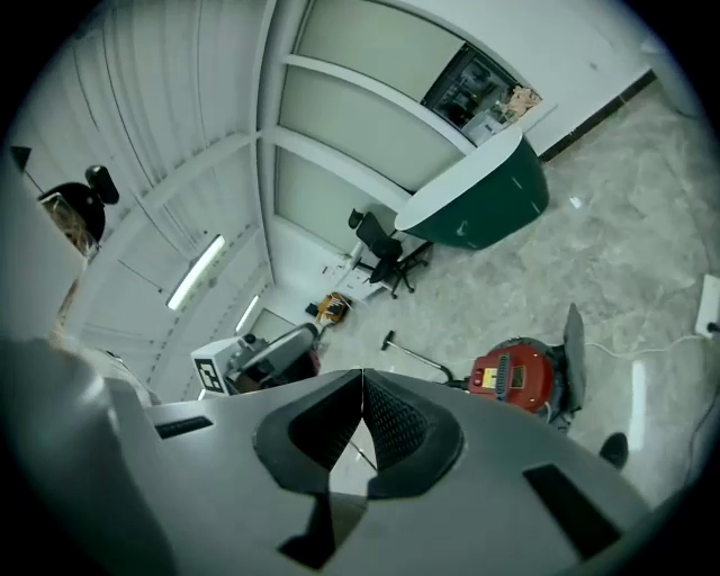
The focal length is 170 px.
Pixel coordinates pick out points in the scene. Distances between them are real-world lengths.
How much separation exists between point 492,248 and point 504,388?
1229 mm

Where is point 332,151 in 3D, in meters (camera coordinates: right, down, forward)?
(-0.315, -1.614, 1.676)

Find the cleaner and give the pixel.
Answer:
[520,378]

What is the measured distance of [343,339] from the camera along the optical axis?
3603mm

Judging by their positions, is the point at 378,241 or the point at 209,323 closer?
the point at 378,241

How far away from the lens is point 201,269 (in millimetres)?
1779

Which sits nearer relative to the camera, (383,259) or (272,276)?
(383,259)

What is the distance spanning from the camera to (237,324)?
391.7cm

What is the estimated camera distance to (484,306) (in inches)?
39.73

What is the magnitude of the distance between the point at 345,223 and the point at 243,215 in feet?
6.064

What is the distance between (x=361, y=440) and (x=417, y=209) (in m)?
2.314

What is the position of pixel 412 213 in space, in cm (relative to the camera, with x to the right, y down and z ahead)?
(51.6, -74.1, 155.2)

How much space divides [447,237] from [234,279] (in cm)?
416.6

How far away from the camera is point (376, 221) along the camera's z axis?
6.819 feet

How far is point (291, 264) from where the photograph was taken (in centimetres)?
426.6

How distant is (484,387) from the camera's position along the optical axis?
0.410 m

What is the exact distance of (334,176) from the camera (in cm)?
204.0

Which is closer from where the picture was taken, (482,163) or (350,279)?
(482,163)
